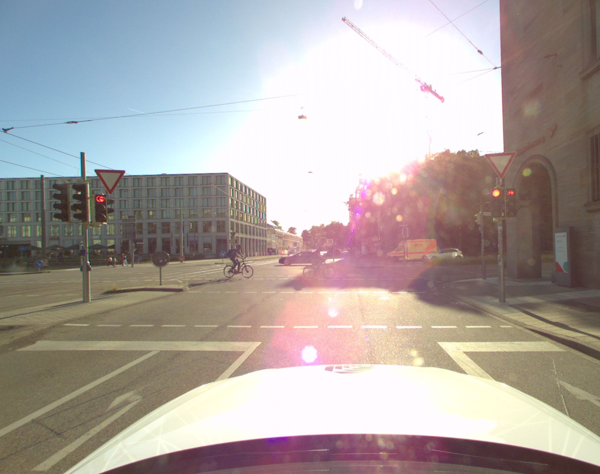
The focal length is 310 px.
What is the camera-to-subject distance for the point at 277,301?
9.42m

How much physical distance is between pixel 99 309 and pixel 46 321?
3.87ft

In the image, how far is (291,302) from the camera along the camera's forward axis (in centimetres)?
924

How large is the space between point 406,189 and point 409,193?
1090 millimetres

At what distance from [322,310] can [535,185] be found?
11644mm

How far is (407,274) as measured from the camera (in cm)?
1739

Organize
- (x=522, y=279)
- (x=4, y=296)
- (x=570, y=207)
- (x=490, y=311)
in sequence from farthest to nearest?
(x=4, y=296), (x=522, y=279), (x=570, y=207), (x=490, y=311)

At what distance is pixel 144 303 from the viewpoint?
389 inches

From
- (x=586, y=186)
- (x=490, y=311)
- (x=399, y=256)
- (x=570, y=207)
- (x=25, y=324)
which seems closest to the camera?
(x=490, y=311)

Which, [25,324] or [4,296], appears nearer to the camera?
[25,324]

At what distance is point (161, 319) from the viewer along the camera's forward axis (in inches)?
293

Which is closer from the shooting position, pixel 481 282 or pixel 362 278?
pixel 481 282

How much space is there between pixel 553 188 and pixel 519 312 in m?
6.25

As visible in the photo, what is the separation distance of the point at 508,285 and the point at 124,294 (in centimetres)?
1392

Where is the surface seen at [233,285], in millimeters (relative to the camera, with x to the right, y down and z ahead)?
(-2874, 2156, 14347)

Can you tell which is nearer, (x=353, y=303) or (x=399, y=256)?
(x=353, y=303)

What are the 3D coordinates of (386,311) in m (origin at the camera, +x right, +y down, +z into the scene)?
(2.22, 1.88, 7.47)

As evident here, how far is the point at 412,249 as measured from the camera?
35.5 m

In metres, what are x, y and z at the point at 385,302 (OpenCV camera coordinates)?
(2.61, 1.95, 8.89)

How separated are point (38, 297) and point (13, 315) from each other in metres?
5.36

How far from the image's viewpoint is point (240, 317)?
7.44 metres

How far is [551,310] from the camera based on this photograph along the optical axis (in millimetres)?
6186

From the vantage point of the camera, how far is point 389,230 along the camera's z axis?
1712 inches
